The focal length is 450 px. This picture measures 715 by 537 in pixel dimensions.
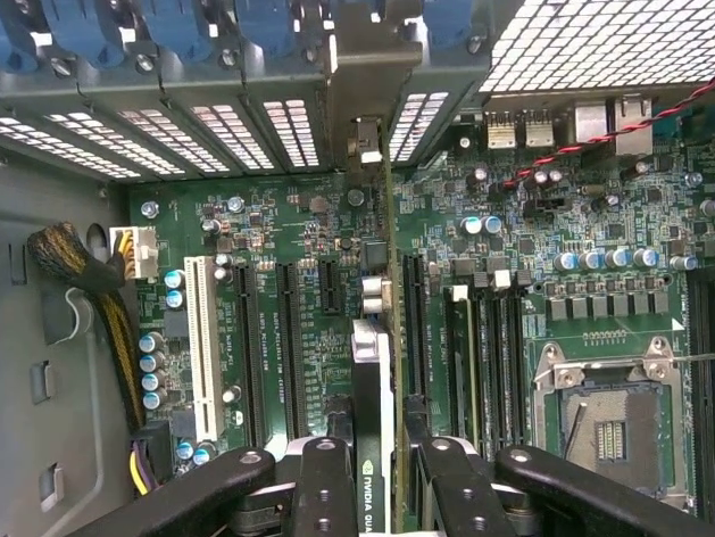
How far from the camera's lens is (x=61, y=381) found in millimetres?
170

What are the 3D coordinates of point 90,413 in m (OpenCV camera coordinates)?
(-0.113, 0.061, 0.187)

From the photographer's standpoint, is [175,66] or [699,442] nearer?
[175,66]

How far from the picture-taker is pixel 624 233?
22.4 cm

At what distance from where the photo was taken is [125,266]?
18.6cm

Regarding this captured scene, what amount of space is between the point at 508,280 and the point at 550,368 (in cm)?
5.5

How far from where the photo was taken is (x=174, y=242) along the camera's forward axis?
0.22 m

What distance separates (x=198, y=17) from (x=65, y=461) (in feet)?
0.55

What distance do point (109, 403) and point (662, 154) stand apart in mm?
293

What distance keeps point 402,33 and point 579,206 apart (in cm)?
15.4

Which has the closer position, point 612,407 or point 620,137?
point 620,137

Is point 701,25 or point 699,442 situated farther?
point 699,442

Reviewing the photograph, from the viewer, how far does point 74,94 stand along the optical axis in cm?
11.2

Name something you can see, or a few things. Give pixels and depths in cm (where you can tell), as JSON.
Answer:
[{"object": "gpu", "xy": [373, 383]}, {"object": "red-black wire", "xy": [609, 137]}, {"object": "capacitors", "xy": [490, 223], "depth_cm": 21.8}, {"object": "motherboard", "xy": [281, 223], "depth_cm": 22.0}]

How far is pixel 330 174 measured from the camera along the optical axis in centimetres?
22.0

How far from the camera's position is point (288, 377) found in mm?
220

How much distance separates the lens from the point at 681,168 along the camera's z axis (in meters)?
0.23

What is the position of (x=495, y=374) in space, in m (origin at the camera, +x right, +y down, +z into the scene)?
(0.068, 0.053, 0.220)
